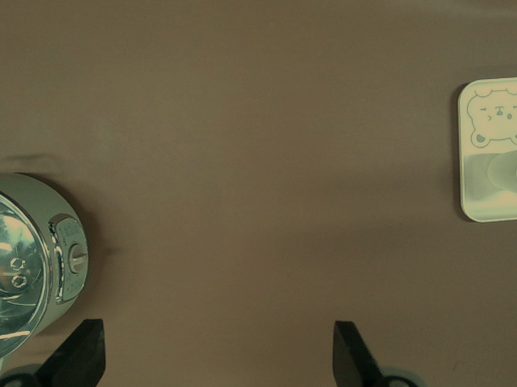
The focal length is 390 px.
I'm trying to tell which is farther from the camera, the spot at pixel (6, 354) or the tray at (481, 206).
The tray at (481, 206).
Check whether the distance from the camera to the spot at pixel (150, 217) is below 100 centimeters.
Yes.
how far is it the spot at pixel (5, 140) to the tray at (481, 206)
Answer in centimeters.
76 centimeters.
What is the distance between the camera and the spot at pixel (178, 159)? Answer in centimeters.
61 centimeters.
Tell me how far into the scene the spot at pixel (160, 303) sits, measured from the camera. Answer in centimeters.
62 centimeters.
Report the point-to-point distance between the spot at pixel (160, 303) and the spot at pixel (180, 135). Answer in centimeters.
27 centimeters.
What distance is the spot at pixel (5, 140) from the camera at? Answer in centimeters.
59 centimeters.
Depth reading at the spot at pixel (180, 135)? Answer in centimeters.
61 centimeters.
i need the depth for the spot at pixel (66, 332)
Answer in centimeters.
62 centimeters.
